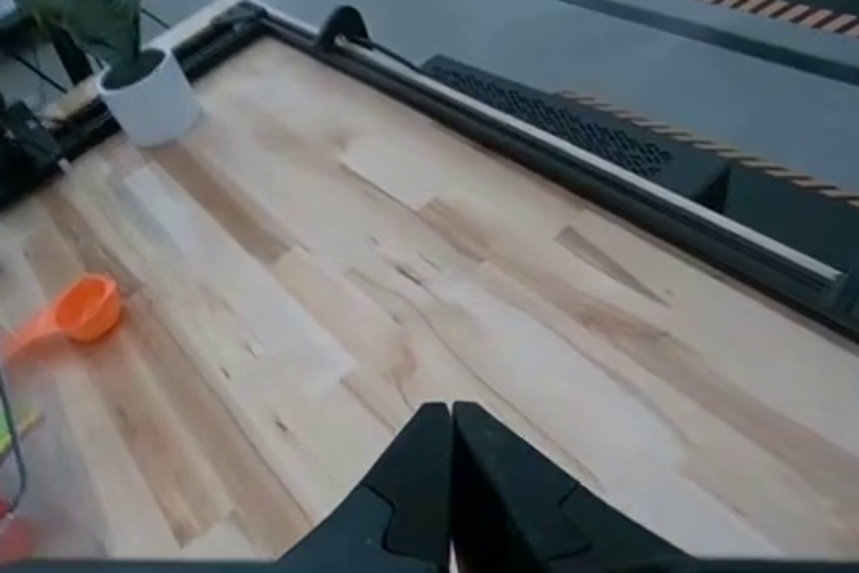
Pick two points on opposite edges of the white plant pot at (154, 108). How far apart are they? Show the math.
True size: about 9.5 cm
Opposite edges: (116, 119), (187, 78)
Size in the image = sqrt((187 - 116)^2 + (119 - 78)^2) = 82 px
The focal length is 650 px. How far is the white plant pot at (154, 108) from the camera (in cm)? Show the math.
Distance = focal length * true size / size in the image = 650 * 9.5 / 82 = 75.3 cm
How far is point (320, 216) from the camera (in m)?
0.614
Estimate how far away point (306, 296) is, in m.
0.555
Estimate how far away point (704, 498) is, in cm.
37.1
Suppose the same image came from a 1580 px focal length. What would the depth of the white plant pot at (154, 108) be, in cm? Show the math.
Distance = focal length * true size / size in the image = 1580 * 9.5 / 82 = 183.0 cm
